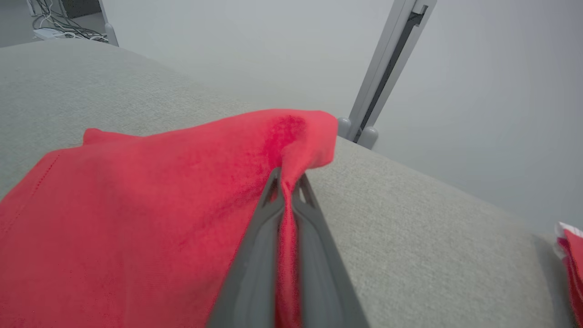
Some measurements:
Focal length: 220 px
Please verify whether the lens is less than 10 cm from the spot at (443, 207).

No.

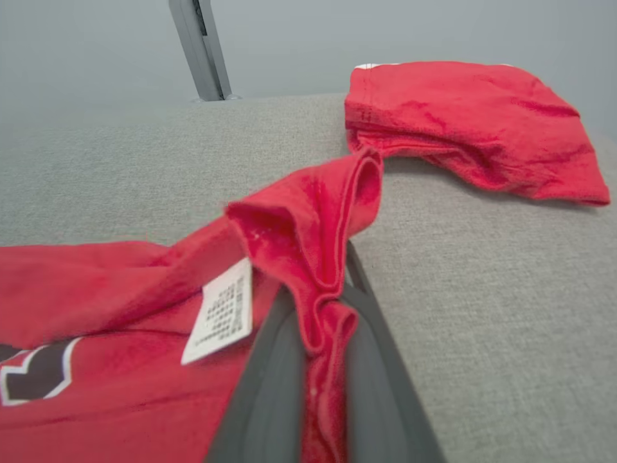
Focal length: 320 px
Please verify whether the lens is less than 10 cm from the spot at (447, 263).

No.

